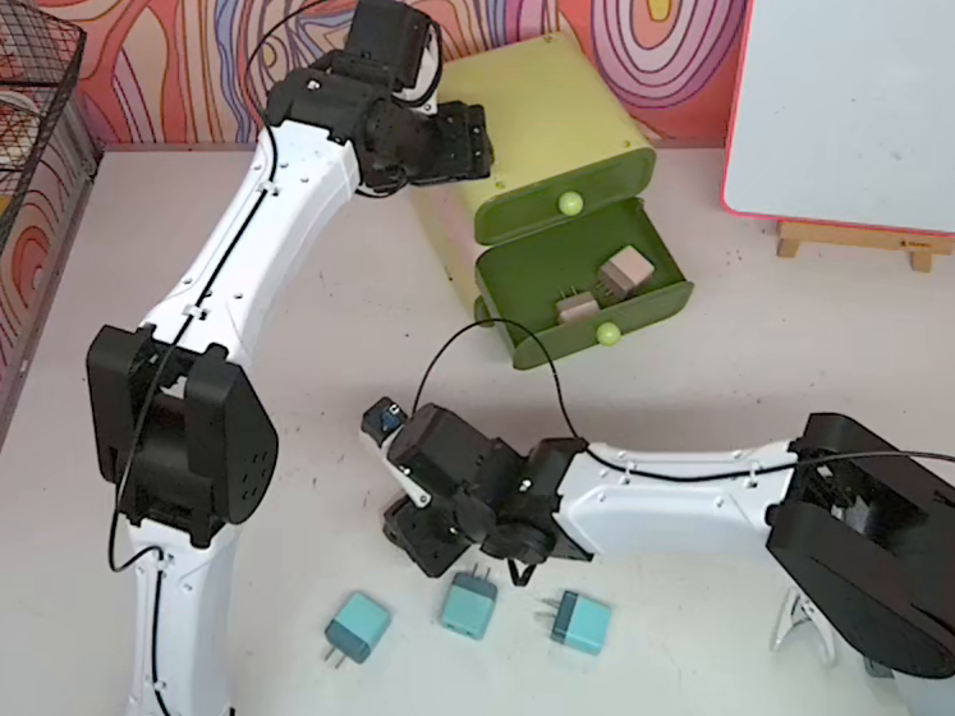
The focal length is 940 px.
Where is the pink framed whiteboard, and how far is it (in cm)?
(861, 99), 102.7 cm
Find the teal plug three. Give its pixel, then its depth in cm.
(582, 622), 83.6 cm
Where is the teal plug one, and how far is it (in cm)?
(358, 624), 83.1 cm
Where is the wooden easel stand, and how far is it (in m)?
(793, 237), 1.098 m
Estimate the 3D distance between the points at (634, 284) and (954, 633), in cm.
51.4
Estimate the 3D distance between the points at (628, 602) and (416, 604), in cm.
19.4
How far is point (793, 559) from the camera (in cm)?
49.4
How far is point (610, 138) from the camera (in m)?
0.922
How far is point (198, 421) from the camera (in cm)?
52.5
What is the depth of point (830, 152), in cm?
105.2
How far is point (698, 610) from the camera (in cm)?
85.5
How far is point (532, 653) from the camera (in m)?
0.835
